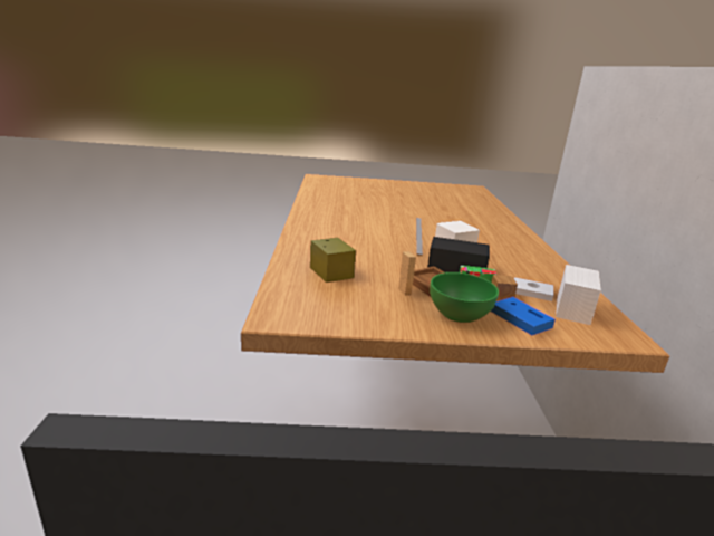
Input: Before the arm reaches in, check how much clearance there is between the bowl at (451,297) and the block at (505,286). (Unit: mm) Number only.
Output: 35
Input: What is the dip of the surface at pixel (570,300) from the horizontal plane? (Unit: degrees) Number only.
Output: 90
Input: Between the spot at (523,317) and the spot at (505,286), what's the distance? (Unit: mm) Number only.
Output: 76
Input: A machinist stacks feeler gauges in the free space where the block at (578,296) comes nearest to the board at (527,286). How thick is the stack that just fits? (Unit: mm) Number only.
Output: 8
